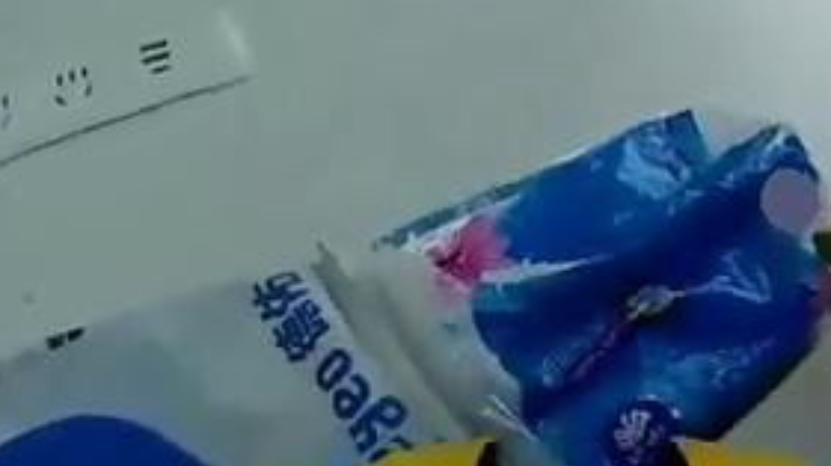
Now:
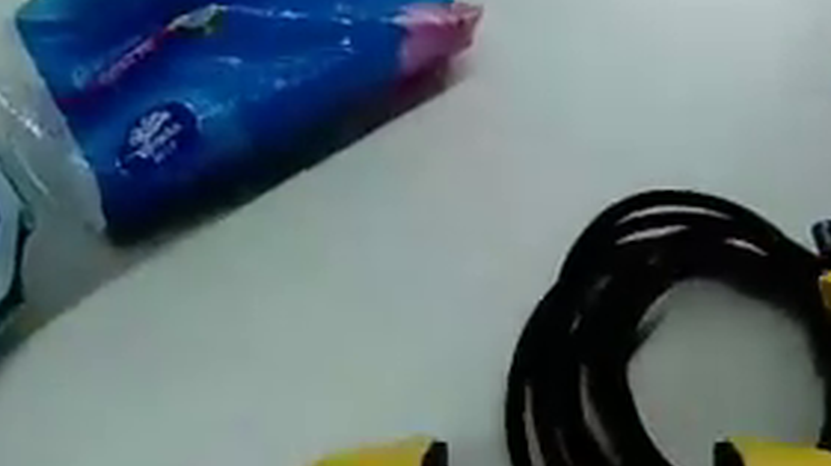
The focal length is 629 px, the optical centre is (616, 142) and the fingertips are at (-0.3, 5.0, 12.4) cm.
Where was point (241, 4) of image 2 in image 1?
[685, 284]
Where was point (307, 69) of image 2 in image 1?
[748, 352]
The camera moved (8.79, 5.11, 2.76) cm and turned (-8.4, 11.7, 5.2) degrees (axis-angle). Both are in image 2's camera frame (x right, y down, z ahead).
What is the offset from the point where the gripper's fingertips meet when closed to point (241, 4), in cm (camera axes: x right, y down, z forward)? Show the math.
Match in image 1: (685, 284)
Lens distortion: too large to triangulate
Estimated depth ≈ 14.7 cm
Right of the camera ≈ -10.2 cm
Down from the camera ≈ -3.8 cm
From the fingertips = (right, down, depth) − fingertips = (-10.2, -3.8, 14.7) − (-0.3, 5.0, 12.4) = (-9.9, -8.8, 2.3) cm
Is that point where the fingertips would close? no
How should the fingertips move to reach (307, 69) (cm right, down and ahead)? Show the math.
Match in image 1: (748, 352)
Lens distortion: too large to triangulate
Estimated depth ≈ 15.2 cm
Right of the camera ≈ -8.2 cm
Down from the camera ≈ -1.9 cm
From the fingertips = (right, down, depth) − fingertips = (-8.2, -1.9, 15.2) − (-0.3, 5.0, 12.4) = (-7.9, -6.9, 2.8) cm
Is that point where the fingertips would close? no
